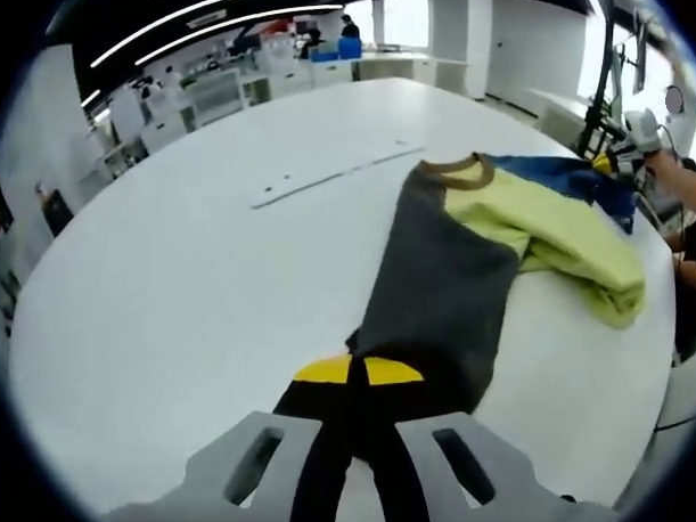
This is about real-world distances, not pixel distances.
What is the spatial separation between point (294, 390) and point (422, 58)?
3128mm

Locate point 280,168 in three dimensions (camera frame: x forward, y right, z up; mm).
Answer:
(338, -103, 140)

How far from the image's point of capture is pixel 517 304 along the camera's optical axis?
173mm

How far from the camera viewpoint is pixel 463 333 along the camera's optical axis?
14.2cm

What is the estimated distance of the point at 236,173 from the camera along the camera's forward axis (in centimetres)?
34.7

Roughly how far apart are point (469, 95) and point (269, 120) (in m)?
4.033

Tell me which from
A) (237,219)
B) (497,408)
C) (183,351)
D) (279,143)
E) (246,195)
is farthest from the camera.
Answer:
(279,143)

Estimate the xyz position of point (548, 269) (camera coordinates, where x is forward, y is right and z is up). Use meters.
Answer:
(0.189, 0.209, -0.010)

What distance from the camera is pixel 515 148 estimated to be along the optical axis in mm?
362

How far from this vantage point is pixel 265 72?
1542mm

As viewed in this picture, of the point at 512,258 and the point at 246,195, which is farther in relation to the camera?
the point at 246,195

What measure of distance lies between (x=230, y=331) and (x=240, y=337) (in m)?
0.013

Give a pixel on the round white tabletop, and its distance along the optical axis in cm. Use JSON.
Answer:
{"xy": [211, 283], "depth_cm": 21.5}

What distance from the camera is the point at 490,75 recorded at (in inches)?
116.58

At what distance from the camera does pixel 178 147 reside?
0.523m

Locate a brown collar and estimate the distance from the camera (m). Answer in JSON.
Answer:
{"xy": [471, 181], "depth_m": 0.278}

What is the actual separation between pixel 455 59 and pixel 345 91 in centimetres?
379.9

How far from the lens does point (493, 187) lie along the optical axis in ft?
0.884
